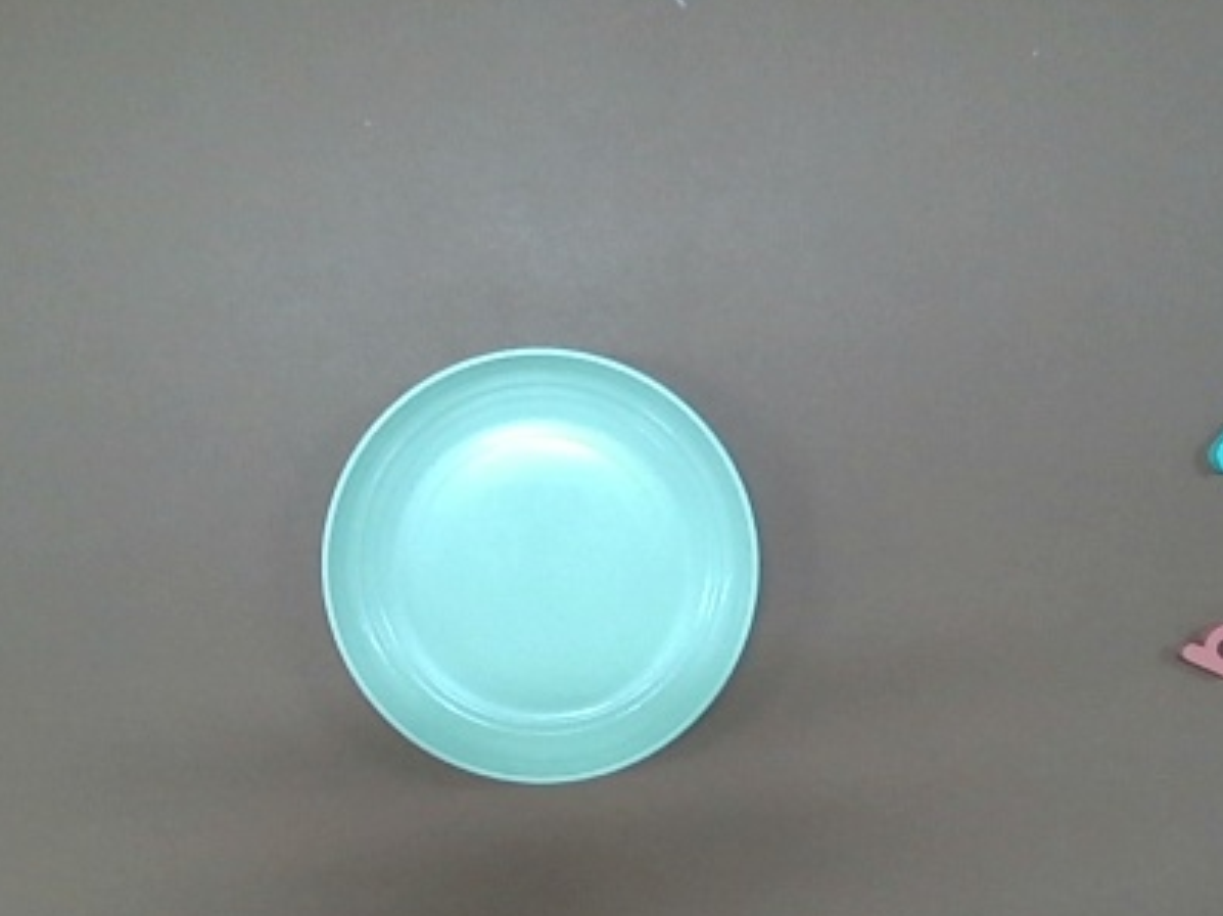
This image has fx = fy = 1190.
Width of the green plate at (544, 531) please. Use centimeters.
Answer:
19.8
